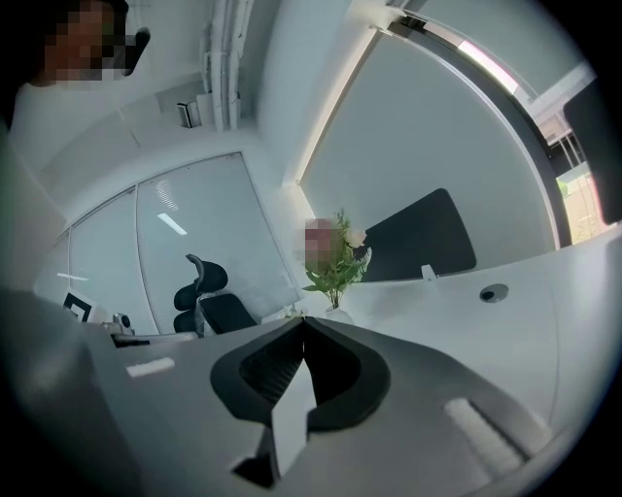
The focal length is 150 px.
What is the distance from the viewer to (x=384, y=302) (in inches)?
17.01

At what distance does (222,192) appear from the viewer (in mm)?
1125

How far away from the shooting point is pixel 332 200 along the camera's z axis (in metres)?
0.95

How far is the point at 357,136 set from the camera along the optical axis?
1.965ft

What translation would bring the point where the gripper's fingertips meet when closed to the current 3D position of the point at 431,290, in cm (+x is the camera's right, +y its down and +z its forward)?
(34.8, 7.6, 22.5)

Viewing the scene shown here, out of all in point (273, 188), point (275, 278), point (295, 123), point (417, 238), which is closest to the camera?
point (417, 238)

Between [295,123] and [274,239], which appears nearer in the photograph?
[295,123]

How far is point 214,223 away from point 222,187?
0.35 metres

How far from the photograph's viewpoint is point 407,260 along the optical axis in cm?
44.9

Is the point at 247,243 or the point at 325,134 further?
the point at 247,243

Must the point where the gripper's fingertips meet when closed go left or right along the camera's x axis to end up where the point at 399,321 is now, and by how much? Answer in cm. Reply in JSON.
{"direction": "right", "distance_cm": 22.1}

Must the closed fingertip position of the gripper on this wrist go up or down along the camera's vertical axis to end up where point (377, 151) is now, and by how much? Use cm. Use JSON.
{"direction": "up", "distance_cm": 46.2}

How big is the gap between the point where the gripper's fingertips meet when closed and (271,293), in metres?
1.04

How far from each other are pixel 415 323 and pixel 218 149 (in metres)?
1.90

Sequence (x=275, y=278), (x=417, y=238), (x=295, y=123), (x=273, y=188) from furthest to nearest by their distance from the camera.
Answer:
(x=273, y=188) → (x=275, y=278) → (x=295, y=123) → (x=417, y=238)

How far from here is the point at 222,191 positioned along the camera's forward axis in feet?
3.69

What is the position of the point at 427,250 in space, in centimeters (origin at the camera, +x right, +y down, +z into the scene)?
(35.2, 1.8, 37.4)

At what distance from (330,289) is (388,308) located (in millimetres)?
248

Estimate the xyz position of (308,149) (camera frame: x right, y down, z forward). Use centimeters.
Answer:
(-1.2, -68.6, 95.1)

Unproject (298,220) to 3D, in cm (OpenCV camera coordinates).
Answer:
(-9.8, -20.6, 124.1)

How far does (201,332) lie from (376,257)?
2.666ft

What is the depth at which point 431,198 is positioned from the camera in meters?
0.31

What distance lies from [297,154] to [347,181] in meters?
0.46

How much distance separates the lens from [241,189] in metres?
1.19

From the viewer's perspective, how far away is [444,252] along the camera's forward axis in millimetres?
326

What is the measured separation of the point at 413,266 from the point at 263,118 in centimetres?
170.4
